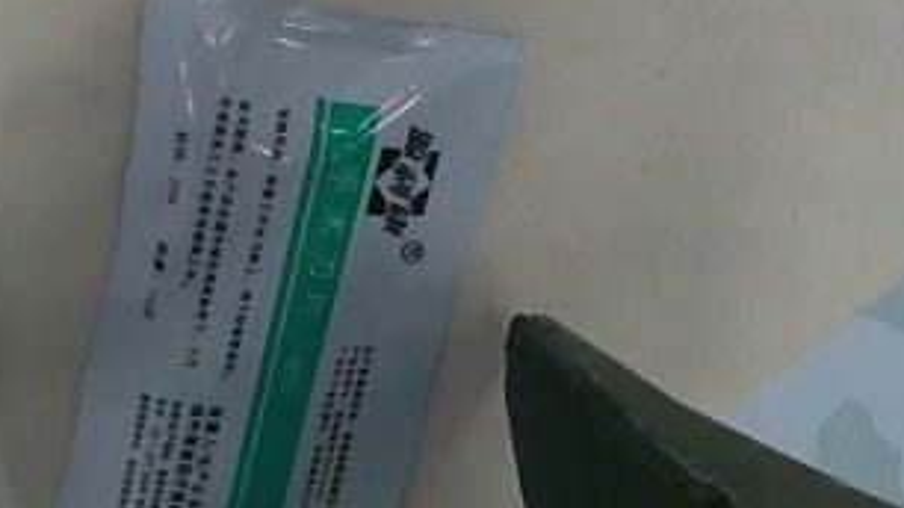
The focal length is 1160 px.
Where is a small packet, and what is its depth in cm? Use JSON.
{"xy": [311, 146], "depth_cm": 14.7}
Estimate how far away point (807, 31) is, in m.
0.148
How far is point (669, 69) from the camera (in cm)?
14.8
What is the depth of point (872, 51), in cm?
14.9
